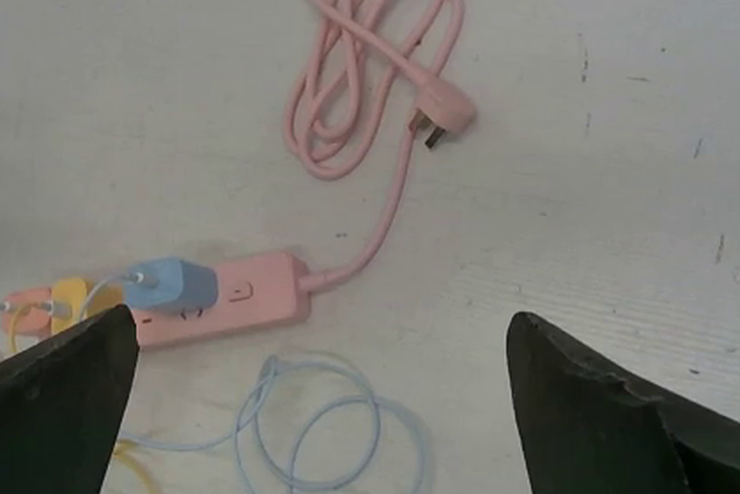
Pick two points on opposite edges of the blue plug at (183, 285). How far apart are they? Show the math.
Real span ≈ 5.6 cm
Edges: (124, 285), (216, 285)
Span in the image = 216 − 124 = 92 px
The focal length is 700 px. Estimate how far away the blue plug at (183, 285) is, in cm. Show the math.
Depth = focal length × real span / span in the image = 700 × 5.6 / 92 = 42.6 cm
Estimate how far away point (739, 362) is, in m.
0.365
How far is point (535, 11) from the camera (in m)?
0.446
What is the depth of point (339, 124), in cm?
47.1
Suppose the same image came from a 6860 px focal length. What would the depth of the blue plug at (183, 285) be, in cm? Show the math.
Depth = focal length × real span / span in the image = 6860 × 5.6 / 92 = 417.6 cm
